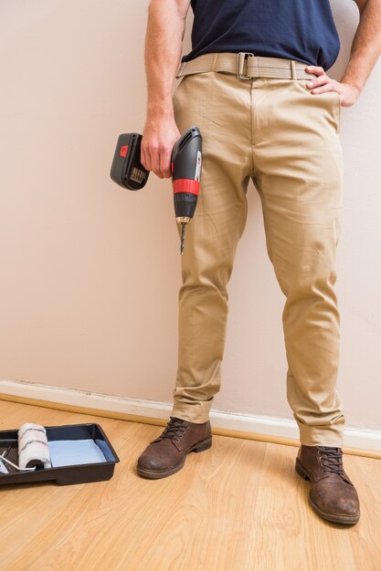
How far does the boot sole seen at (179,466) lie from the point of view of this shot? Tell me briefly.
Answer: 1.83 m.
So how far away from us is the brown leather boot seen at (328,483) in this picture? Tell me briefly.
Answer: 1.68 m from the camera.
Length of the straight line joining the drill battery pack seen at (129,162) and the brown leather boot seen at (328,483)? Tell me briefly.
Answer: 0.92 m or so.
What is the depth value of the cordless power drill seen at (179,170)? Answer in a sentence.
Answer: Its depth is about 1.75 m.
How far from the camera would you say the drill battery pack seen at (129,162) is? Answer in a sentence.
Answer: Its depth is about 1.83 m.
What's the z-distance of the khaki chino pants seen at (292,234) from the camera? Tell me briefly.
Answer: Roughly 1.77 m from the viewpoint.
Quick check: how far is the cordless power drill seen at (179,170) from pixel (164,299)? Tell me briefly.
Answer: Roughly 0.53 m.
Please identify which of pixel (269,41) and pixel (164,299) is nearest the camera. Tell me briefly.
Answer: Going with pixel (269,41).
